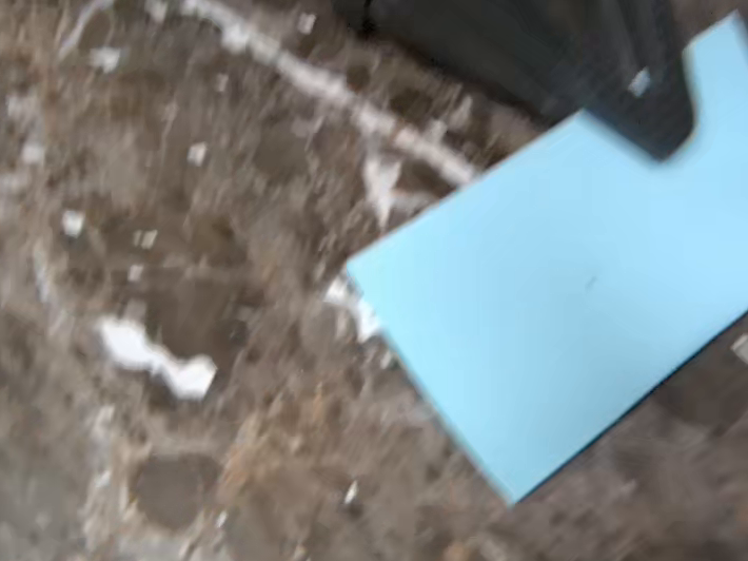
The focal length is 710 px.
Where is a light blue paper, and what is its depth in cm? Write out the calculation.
Pixel: (564, 282)
Edge pixels: (530, 145), (697, 350)
Apparent span = sqrt((697 - 530)**2 + (350 - 145)**2) = 264 px
Actual span ~ 5.9 cm
Depth = focal length * actual span / apparent span = 710 * 5.9 / 264 = 15.9 cm
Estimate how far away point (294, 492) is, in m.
0.14
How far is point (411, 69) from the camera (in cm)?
20.2
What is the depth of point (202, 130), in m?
0.19
